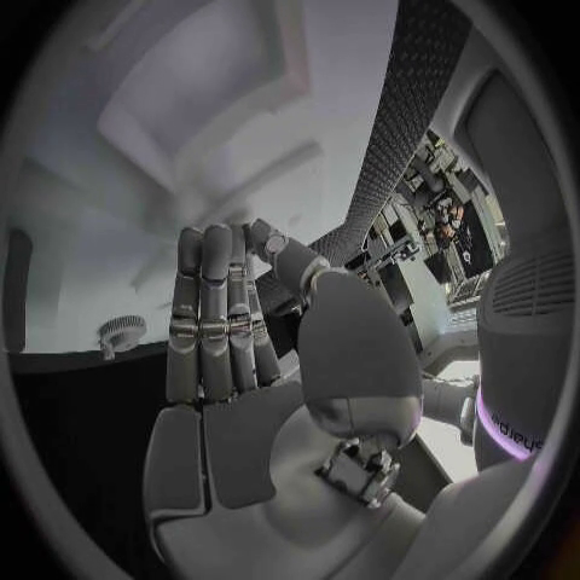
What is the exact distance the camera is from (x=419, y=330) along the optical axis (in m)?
2.389

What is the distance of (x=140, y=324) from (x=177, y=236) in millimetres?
129

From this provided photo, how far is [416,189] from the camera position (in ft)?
5.218

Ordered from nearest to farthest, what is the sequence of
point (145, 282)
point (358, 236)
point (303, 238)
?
point (145, 282)
point (303, 238)
point (358, 236)

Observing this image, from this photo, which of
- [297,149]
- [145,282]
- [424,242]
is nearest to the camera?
[297,149]

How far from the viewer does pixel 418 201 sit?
1.564 metres

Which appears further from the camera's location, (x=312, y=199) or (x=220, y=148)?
(x=312, y=199)

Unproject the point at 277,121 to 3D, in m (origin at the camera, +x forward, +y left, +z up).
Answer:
(0.068, 0.004, 0.070)

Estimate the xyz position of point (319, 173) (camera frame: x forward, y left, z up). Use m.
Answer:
(0.118, -0.028, 0.075)

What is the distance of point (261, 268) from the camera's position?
240 mm

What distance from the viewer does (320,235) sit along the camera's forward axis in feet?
0.785

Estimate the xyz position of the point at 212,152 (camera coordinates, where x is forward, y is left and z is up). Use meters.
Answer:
(0.066, 0.037, 0.055)

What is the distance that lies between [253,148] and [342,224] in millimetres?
204

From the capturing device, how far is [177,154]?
0.183 ft

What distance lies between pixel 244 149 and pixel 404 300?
146.3 centimetres

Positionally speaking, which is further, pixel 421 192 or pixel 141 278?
pixel 421 192

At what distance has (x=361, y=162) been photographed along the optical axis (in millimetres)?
127

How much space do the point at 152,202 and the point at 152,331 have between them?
21.7 cm

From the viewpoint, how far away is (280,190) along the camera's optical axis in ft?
0.373

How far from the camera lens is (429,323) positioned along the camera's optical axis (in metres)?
2.298

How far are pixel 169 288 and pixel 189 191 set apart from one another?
102 millimetres

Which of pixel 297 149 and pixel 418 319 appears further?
pixel 418 319

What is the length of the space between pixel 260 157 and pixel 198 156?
36 mm
